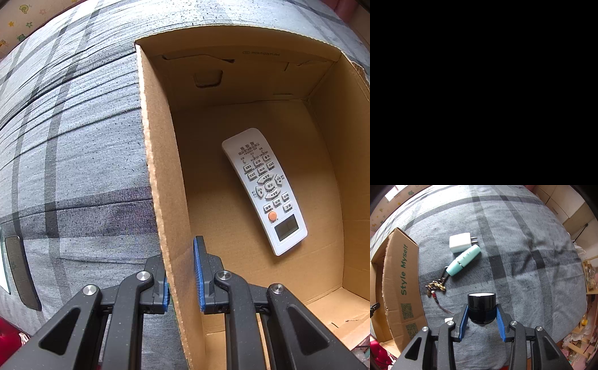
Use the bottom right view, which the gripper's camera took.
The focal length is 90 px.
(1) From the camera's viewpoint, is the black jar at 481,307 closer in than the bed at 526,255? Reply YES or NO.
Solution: YES
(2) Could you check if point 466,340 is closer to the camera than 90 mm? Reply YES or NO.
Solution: NO
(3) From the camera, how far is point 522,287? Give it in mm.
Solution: 174
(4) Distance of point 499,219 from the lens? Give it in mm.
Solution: 200
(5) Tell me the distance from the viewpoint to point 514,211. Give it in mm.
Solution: 204
